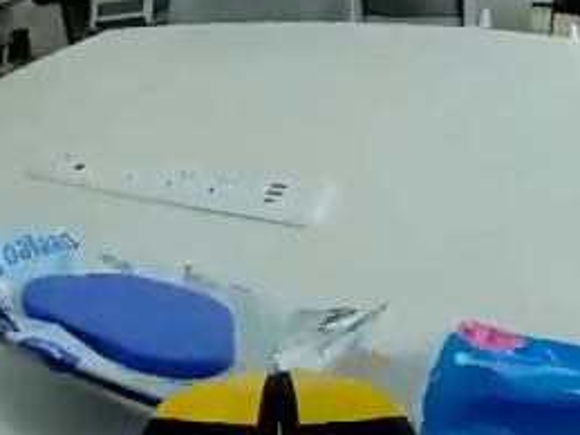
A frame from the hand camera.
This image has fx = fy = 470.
Seen from the camera, pixel [54, 353] lies further off than the blue tissue pack seen at [576, 433] by about 2.9cm.
Seen from the camera, pixel [36, 39] lies further off than pixel [522, 332] by about 371.2cm.
Seen from the camera, pixel [23, 30] lies further off than pixel [500, 216] by about 364.3cm.
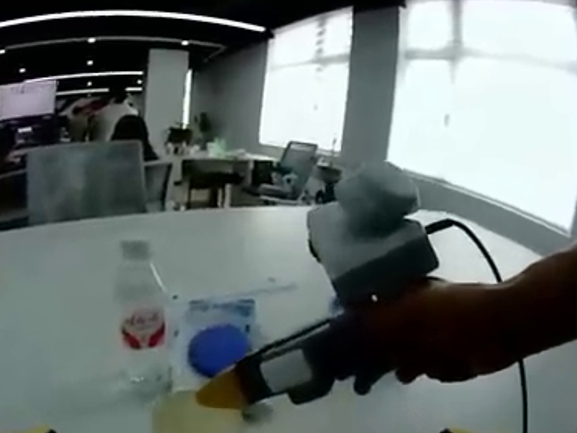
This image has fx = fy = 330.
Seen from the camera, pixel [413, 109] lies further off than the blue disc seen at [219, 346] by about 222.4cm.
Seen from the camera, pixel [476, 90] lies further off than pixel [127, 190] by about 90.3cm.
Seen from the camera, pixel [324, 135] lies further off than pixel [486, 72] by about 168.0cm.
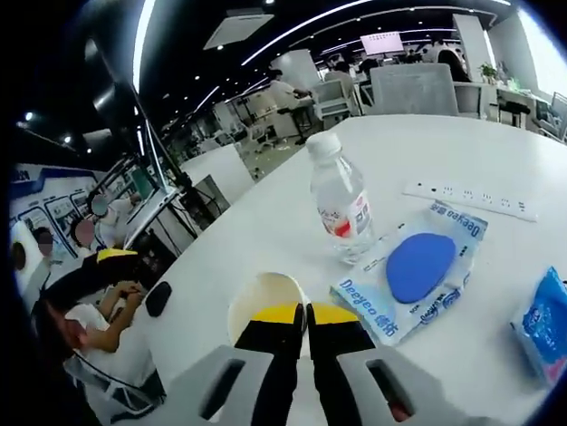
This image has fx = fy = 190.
Seen from the camera, pixel [381, 143] lies further off than the blue wipes pack seen at [420, 268] by about 34.5cm.
Seen from the camera, the tabletop seen at [266, 232] lies further off than pixel [419, 218] by about 17.4cm.
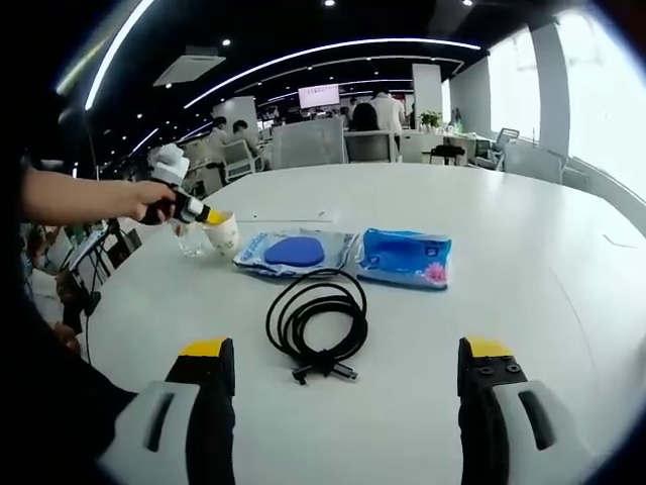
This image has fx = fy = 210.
Seen from the camera, pixel [361, 269] lies further off than pixel [369, 418] by about 16.1cm.
Seen from the camera, the blue wipes pack seen at [406, 257] lies further off than pixel [429, 329] by about 8.0cm.
